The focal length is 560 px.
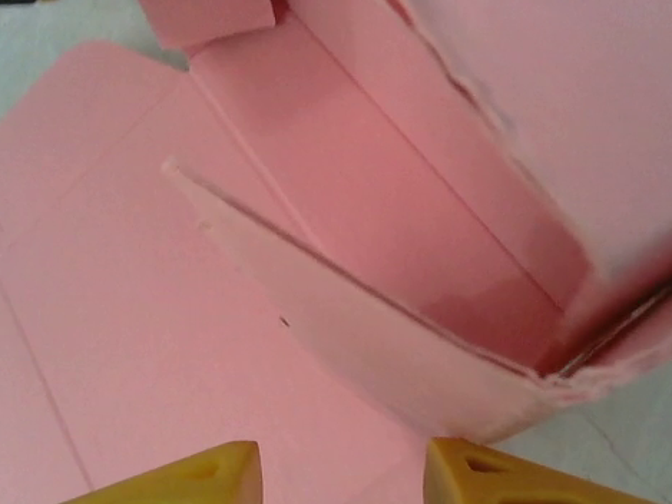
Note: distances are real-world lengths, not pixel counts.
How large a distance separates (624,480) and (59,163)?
8.12 inches

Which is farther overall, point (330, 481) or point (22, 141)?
point (22, 141)

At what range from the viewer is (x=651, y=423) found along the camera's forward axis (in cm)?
14.5

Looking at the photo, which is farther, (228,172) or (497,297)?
(228,172)

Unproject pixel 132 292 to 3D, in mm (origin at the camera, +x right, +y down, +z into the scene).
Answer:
(-66, 13, 183)

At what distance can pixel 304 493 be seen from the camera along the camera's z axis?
15.8 centimetres

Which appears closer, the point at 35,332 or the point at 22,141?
the point at 35,332

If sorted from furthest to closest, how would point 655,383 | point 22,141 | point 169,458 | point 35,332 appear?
point 22,141 → point 35,332 → point 169,458 → point 655,383

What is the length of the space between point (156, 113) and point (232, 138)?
3.1cm

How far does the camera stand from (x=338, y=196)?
0.569 ft

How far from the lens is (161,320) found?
0.584ft

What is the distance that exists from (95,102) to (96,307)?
76 millimetres

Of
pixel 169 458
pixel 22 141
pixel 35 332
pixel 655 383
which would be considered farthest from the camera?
pixel 22 141

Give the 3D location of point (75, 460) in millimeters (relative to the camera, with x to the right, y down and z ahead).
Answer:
(-84, 67, 178)

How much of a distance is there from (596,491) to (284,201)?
0.13m

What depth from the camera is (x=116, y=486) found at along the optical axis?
74mm

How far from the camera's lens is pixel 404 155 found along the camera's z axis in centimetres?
16.9

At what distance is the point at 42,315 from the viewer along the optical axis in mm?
192

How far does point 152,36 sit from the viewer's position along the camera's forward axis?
0.714 ft

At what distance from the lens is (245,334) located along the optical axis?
17.1 centimetres

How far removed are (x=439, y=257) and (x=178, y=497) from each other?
105 millimetres

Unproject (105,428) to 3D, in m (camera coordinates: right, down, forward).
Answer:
(-0.073, 0.056, 0.176)

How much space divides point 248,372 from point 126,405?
0.137 feet
